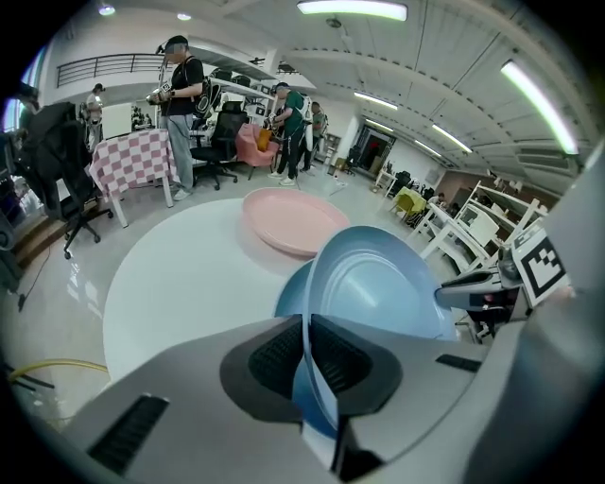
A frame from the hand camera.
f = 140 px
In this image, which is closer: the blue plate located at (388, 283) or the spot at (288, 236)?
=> the blue plate located at (388, 283)
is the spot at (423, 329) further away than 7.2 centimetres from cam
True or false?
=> true
